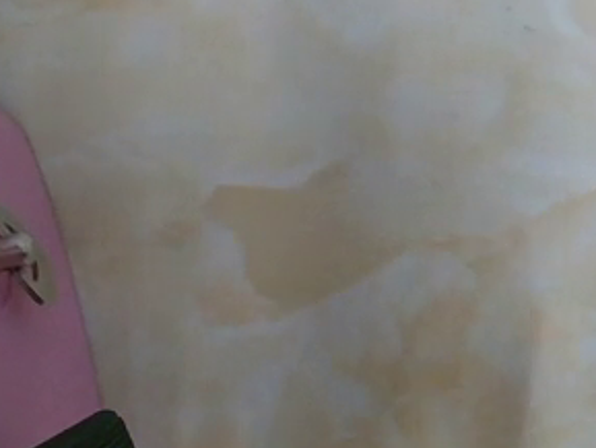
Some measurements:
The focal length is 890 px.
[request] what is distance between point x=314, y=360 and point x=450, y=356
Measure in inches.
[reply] 1
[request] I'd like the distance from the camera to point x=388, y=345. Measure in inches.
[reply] 7
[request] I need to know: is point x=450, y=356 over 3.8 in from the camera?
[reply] Yes.
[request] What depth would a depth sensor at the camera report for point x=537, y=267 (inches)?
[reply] 7
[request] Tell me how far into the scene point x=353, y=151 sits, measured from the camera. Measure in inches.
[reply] 8
